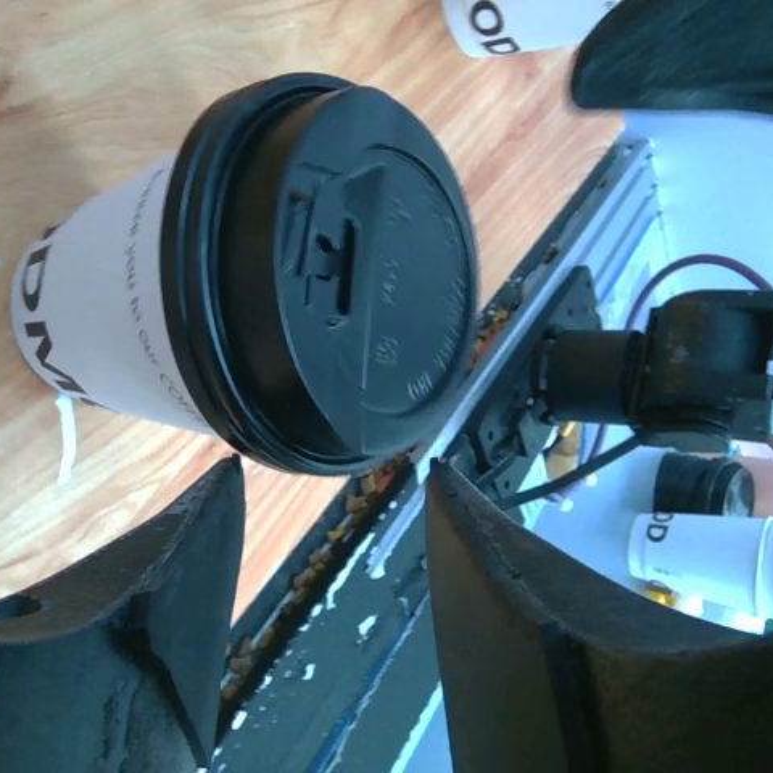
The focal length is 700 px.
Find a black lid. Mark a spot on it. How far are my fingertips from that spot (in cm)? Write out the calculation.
Where the fingertips would meet: at (334, 475), depth ≈ 14.9 cm
Black lid: at (316, 229), depth ≈ 13.2 cm
Ahead = object depth - fingertip depth = 13.2 - 14.9 = -1.7 cm
Right of the fingertips ≈ -0.3 cm
Down from the fingertips ≈ -4.8 cm
Straight-line distance = sqrt(ahead^2 + right^2 + down^2) = sqrt((-1.7)^2 + (-0.3)^2 + (-4.8)^2) = 5.1 cm
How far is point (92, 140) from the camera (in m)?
0.227
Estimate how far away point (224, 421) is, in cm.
13.6
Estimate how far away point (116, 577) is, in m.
0.084
